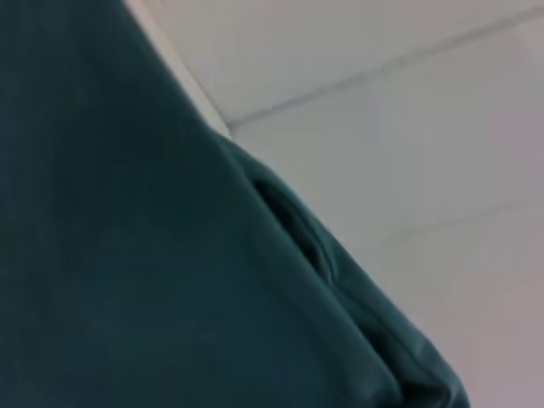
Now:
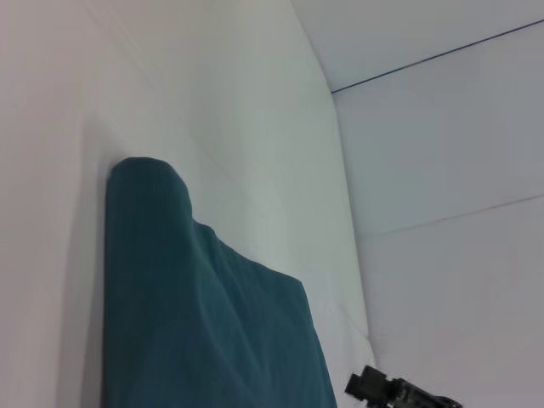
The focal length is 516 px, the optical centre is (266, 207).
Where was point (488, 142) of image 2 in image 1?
[376, 172]
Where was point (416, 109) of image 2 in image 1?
[308, 138]
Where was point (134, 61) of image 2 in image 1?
out of view
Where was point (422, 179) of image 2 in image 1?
[315, 213]
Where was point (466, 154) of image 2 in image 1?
[356, 185]
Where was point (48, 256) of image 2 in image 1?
out of view
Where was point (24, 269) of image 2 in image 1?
out of view
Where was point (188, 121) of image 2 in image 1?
out of view
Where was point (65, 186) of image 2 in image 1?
out of view
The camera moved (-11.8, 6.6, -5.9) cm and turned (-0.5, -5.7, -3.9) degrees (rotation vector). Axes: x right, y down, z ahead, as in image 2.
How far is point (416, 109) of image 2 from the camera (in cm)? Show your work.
Match in image 1: (308, 138)
Lens distortion: small
With the camera's turn undone = (308, 138) rotated by (0.5, 5.7, 3.9) degrees = (365, 137)
Parallax in x = 365 - 416 = -51 px
Pixels from centre = 365 - 266 = 99 px
Depth = (focal length * move right - pixels from centre * move ahead) / parallax = (516 * (-11.8) - 99 * (-5.9)) / (-51) = (-6088.8 - (-584.1)) / (-51) = -5504.7 / (-51) = 107.9 cm
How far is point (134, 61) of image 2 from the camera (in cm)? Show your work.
Match in image 1: out of view, so can't triangulate
Estimated depth: about 36.8 cm
